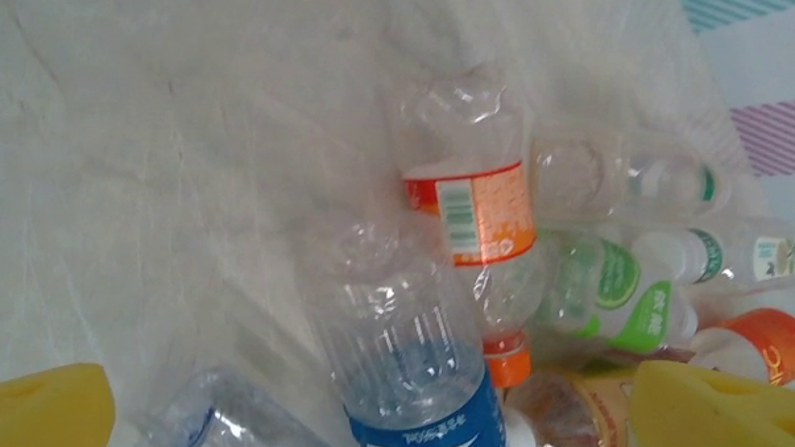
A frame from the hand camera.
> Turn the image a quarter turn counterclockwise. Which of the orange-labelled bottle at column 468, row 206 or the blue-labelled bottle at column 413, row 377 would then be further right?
the blue-labelled bottle
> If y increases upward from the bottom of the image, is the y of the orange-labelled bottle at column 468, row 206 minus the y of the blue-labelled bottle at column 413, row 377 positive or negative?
positive
